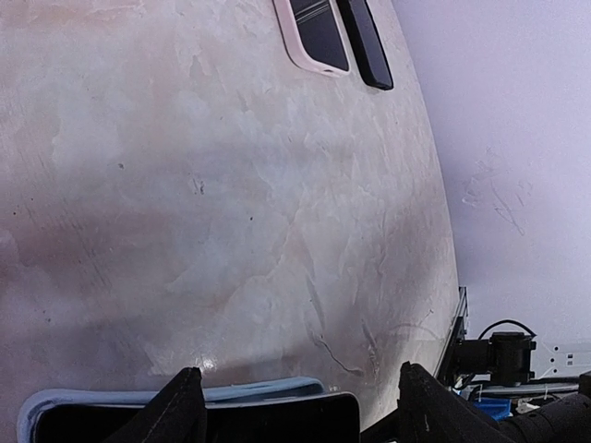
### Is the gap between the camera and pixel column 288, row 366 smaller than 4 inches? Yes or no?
No.

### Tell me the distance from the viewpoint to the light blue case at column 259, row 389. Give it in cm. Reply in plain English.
The camera sees the light blue case at column 259, row 389 at a depth of 13.9 centimeters.

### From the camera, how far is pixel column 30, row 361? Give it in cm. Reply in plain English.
Looking through the camera, pixel column 30, row 361 is about 6.7 centimeters away.

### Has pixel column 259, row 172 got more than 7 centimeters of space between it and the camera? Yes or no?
Yes.

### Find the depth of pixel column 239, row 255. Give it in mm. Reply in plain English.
Pixel column 239, row 255 appears at a camera distance of 145 millimeters.

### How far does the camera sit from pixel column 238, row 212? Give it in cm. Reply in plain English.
From the lens, pixel column 238, row 212 is about 14.8 centimeters away.

